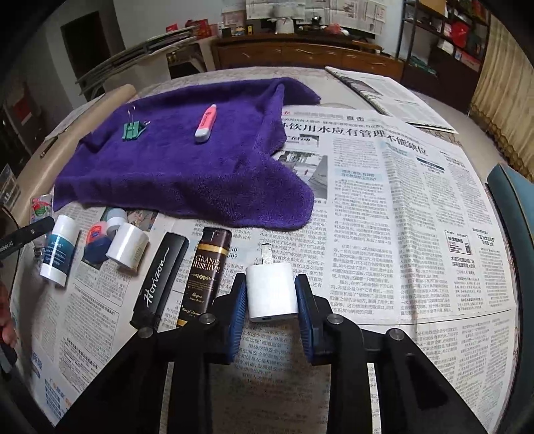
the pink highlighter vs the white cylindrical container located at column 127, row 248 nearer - The white cylindrical container
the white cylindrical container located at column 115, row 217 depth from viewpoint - 14.5 cm
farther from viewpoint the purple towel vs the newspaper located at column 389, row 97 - The newspaper
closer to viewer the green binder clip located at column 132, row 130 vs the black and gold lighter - The black and gold lighter
